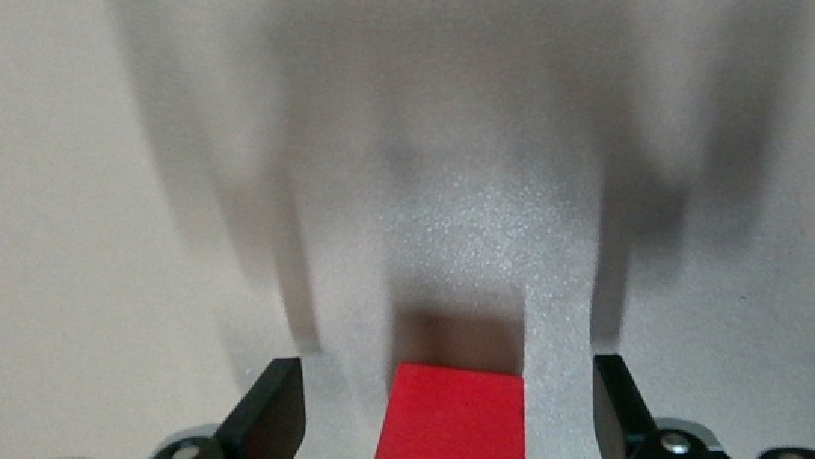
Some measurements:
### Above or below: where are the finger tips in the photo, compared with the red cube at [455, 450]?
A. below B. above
B

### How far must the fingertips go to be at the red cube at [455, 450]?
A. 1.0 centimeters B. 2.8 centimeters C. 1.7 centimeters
B

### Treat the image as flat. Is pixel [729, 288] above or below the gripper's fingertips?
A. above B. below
A

